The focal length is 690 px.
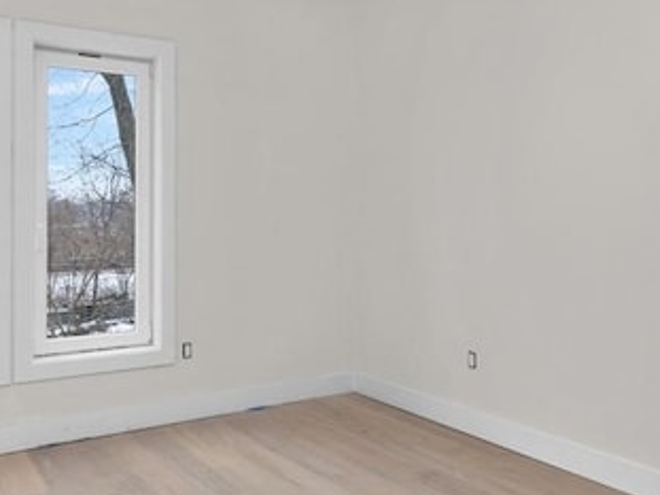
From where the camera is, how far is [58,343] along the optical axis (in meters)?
3.79

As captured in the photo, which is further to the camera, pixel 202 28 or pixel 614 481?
pixel 202 28

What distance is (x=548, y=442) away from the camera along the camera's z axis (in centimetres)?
352

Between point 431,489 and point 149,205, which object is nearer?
point 431,489

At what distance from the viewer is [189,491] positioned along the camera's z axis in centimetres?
310

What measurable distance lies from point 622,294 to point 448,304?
1.12 metres

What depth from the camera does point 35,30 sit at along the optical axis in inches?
139

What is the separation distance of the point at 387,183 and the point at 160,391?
1940mm

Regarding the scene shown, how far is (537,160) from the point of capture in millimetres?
3536

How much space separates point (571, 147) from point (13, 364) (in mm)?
3030

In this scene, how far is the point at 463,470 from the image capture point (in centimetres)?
342

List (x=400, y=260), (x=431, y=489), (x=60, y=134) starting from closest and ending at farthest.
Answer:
(x=431, y=489)
(x=60, y=134)
(x=400, y=260)

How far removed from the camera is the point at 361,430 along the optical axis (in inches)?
158

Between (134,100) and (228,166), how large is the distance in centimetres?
68

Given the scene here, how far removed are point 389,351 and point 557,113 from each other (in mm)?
1904

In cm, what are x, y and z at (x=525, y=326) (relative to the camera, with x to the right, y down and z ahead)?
(101, 40, 364)

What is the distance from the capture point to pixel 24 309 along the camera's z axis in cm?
356

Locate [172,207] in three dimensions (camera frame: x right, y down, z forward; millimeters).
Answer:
(-938, -243, 4028)

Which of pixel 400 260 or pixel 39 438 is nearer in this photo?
pixel 39 438

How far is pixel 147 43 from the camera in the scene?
3892 millimetres

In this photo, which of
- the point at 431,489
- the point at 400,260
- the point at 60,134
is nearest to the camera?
the point at 431,489

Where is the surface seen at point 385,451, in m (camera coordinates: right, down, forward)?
(0.28, 1.06, 3.67)

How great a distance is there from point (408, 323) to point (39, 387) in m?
2.20
